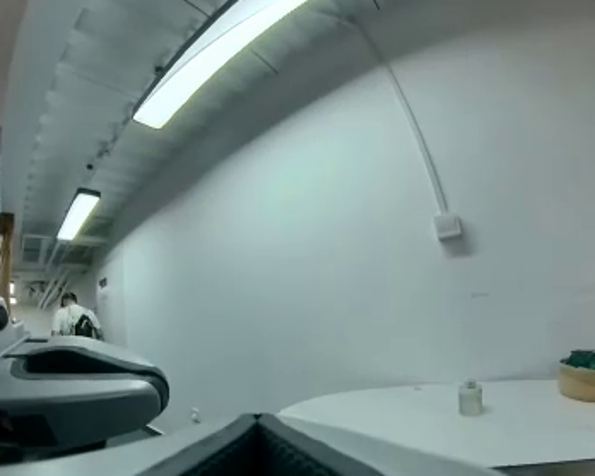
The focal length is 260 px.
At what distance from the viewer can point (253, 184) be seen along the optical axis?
5.204ft

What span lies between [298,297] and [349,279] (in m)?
0.284

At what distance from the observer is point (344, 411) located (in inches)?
30.27

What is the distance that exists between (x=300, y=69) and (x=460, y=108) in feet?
3.211

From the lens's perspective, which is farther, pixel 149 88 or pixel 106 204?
pixel 106 204

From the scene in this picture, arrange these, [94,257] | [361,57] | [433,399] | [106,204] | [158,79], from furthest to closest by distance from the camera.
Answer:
[94,257], [106,204], [361,57], [158,79], [433,399]

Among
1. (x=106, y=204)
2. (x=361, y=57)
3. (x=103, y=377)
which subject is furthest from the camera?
(x=106, y=204)

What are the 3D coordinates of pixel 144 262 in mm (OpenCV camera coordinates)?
(-1525, 207, 2291)

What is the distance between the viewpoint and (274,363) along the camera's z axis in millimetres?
1272

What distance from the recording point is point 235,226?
1.615 m

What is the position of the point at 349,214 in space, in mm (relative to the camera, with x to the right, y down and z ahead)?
(239, -108, 1207)

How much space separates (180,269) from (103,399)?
201.4 cm

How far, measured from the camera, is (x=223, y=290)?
1.586 meters

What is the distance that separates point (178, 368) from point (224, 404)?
59.5cm

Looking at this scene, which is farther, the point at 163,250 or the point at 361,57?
the point at 163,250

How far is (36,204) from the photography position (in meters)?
2.154

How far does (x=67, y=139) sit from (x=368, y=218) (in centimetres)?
233.2

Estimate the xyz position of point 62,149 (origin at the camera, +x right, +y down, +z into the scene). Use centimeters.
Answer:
(-196.2, -87.1, 167.6)

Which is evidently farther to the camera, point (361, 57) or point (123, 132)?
point (123, 132)

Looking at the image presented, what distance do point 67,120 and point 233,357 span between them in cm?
213.8

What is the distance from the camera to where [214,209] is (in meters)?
1.766

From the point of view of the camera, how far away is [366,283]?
110.2cm

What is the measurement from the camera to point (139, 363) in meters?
0.107
